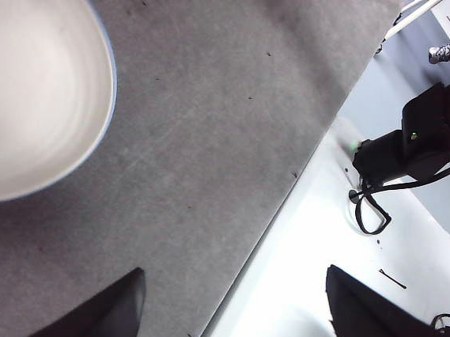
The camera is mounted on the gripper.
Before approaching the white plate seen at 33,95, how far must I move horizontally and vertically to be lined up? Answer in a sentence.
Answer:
Move 0.156 m left and 0.043 m up.
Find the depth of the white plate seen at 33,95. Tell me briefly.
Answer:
0.274 m from the camera.
